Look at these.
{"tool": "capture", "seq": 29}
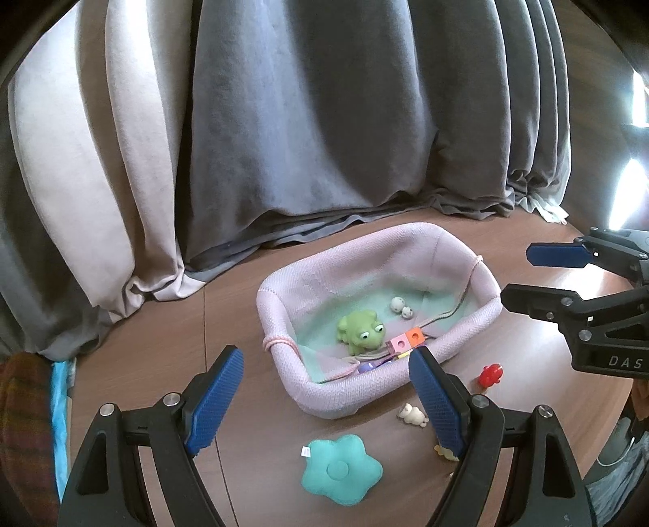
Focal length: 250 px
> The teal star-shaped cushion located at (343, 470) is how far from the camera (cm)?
18.6 cm
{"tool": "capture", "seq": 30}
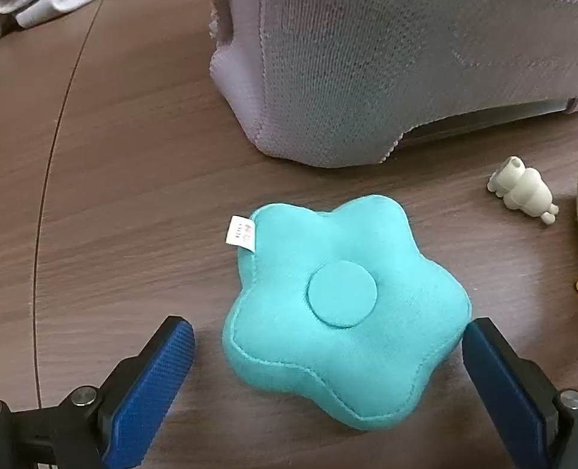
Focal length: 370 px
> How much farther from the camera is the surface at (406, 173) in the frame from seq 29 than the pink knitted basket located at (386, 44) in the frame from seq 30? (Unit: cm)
34.3 cm
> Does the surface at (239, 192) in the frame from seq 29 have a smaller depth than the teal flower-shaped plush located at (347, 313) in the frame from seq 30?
No
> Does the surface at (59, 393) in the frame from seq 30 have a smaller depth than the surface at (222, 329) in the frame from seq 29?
Yes
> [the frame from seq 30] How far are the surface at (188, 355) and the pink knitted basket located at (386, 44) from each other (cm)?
11.2 cm
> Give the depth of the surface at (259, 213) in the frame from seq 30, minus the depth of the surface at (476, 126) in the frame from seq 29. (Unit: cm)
-21.3 cm
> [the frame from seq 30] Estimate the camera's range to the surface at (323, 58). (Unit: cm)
9.4 cm
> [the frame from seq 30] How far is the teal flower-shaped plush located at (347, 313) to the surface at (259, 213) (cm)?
4.4 cm
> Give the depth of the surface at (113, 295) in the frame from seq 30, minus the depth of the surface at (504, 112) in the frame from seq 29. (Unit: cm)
-14.1 cm
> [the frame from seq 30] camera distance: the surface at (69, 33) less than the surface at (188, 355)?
No
